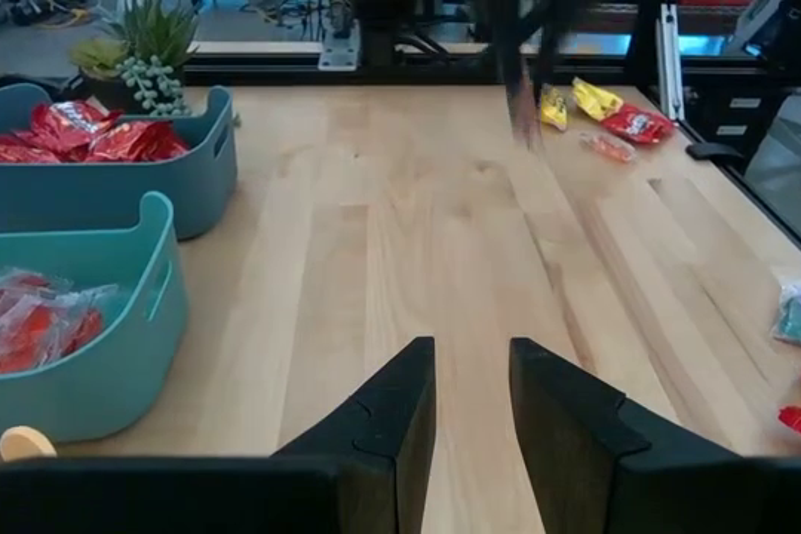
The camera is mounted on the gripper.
Input: how wide is the small green plant located at (97, 54), more than 100 millimetres? Reply YES or NO.
Output: NO
Input: distance from camera to the yellow packet located at (598, 101)? Reply in plain English.
Output: Measured from the camera, the yellow packet located at (598, 101) is 599 millimetres away.
Input: Tell me how far into the scene the small green plant located at (97, 54) sits, measured from the camera. Reply in plain English.
Output: The distance from the camera to the small green plant located at (97, 54) is 488 millimetres.
